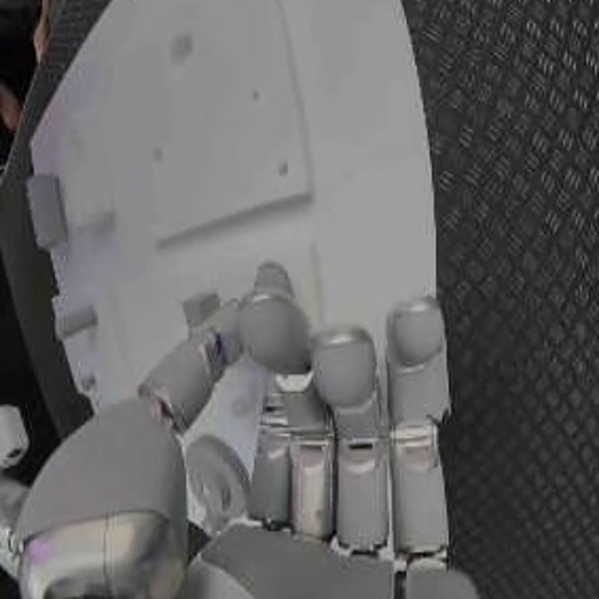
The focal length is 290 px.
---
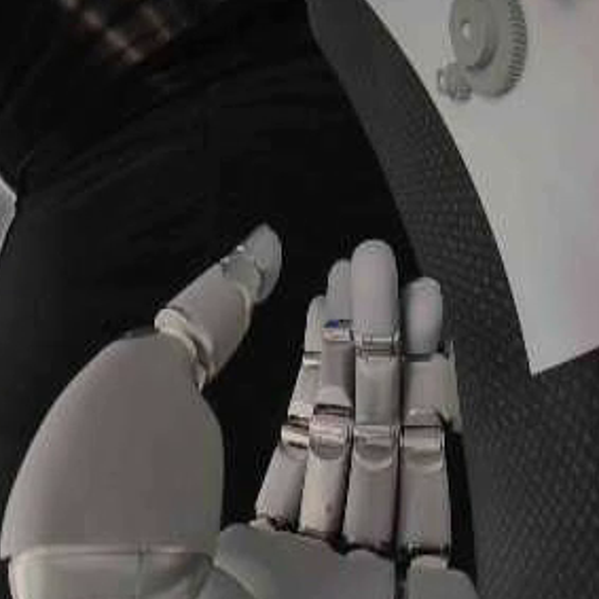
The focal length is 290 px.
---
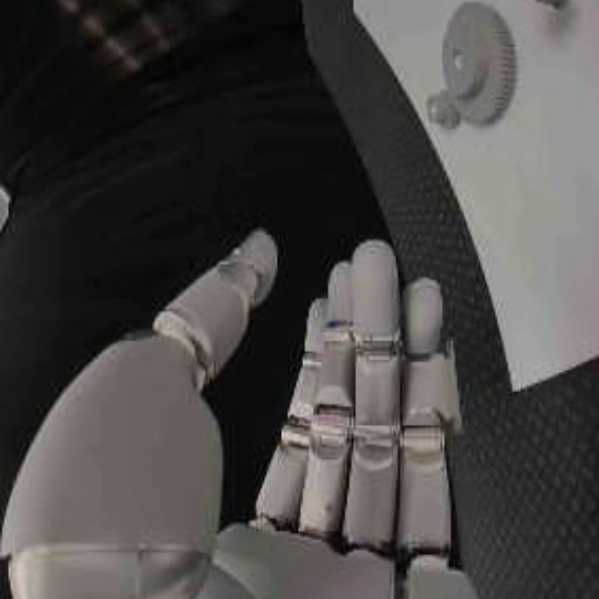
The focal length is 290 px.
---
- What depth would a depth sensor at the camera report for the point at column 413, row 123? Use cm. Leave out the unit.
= 25.3
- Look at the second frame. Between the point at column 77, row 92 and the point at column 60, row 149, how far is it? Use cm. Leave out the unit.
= 31.0
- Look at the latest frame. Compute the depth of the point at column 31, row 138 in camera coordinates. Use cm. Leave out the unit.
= 96.9
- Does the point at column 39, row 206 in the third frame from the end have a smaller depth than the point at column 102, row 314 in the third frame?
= Yes
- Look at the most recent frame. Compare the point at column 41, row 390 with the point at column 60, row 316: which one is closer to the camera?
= point at column 41, row 390
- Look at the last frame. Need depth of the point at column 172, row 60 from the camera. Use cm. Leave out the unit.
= 110.4
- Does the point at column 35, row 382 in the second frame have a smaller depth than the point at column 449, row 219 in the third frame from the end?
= No
